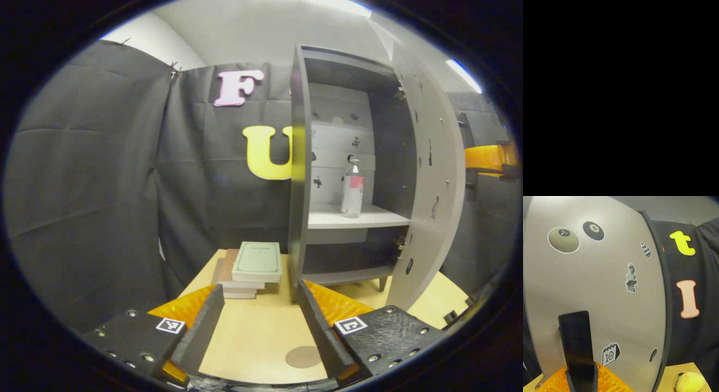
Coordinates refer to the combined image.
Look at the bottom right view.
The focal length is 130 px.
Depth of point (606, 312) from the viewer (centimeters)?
Looking through the camera, point (606, 312) is about 14.7 cm away.

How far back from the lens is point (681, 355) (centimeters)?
Point (681, 355) has a depth from the camera of 75.9 cm.

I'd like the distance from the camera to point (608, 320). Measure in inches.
The camera is separated from point (608, 320) by 5.8 in.

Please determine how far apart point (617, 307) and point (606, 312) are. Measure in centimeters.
Point (617, 307) and point (606, 312) are 2.1 cm apart.

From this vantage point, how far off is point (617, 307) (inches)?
The camera sees point (617, 307) at a depth of 6.4 in.

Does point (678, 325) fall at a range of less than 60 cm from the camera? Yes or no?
no

